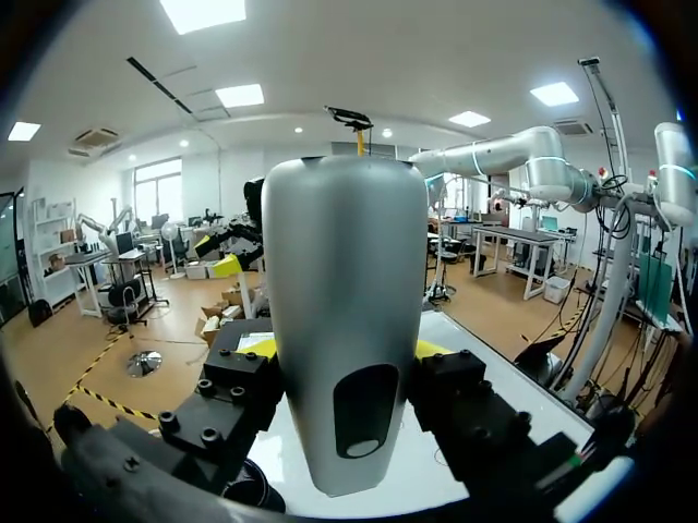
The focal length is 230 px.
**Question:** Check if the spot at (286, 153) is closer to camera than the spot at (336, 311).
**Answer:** no

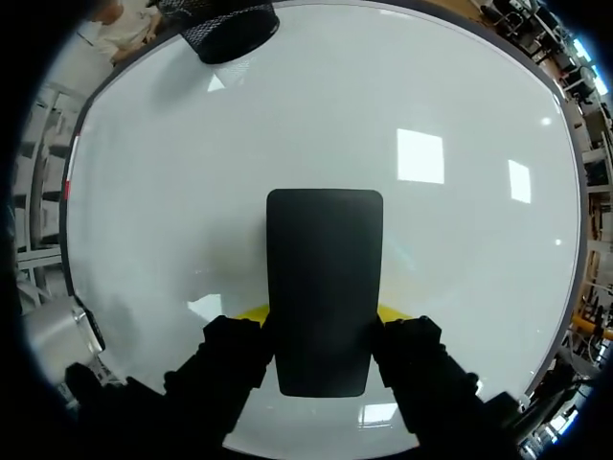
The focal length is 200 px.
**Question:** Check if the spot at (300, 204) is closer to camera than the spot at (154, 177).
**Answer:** yes

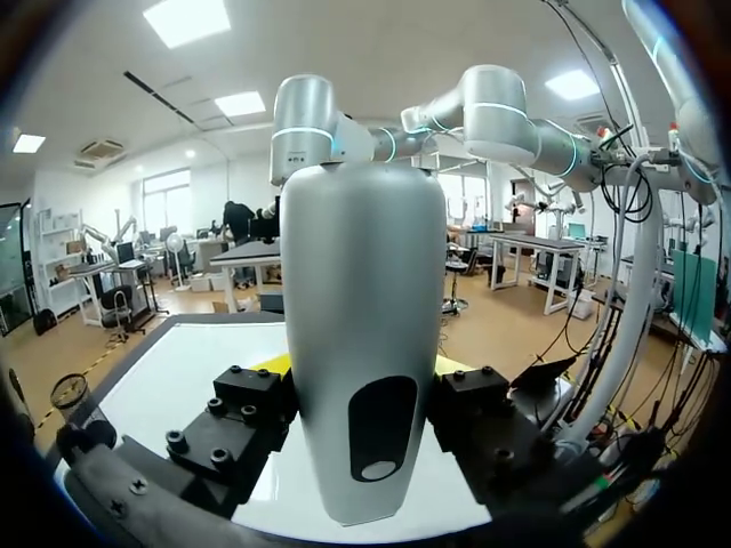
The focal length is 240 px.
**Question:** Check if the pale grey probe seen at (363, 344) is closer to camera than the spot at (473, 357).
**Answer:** yes

